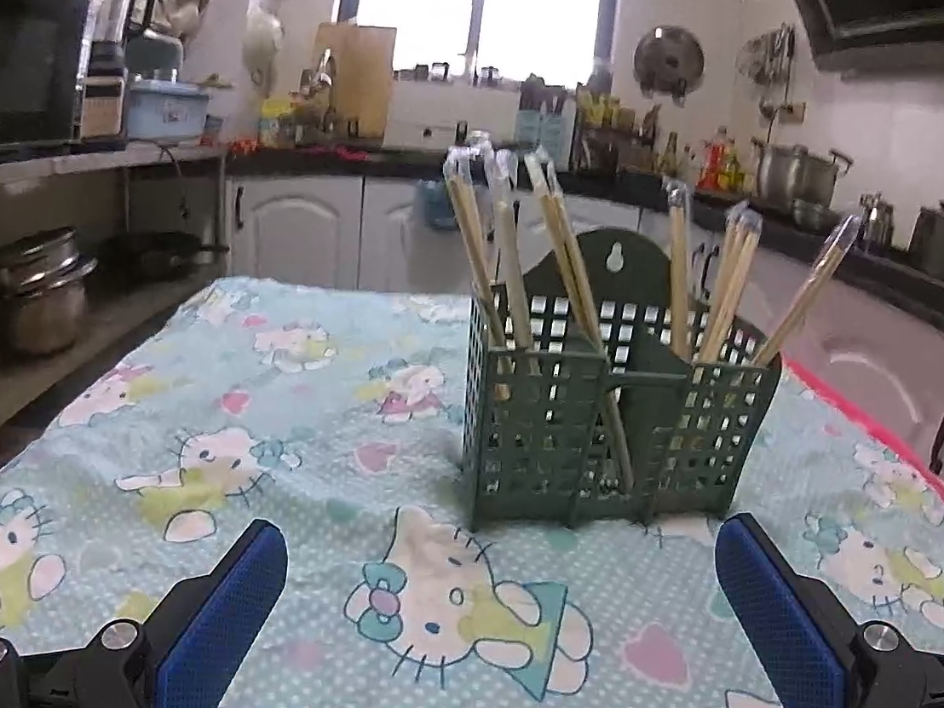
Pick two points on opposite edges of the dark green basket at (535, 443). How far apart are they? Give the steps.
Actual span ≈ 17.3 cm
Edge pixels: (614, 229), (625, 516)
Apparent span = √((625 − 614)² + (516 − 229)²) = 287 px
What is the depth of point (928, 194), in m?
0.907
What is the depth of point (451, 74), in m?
1.782
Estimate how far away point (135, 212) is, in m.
1.263
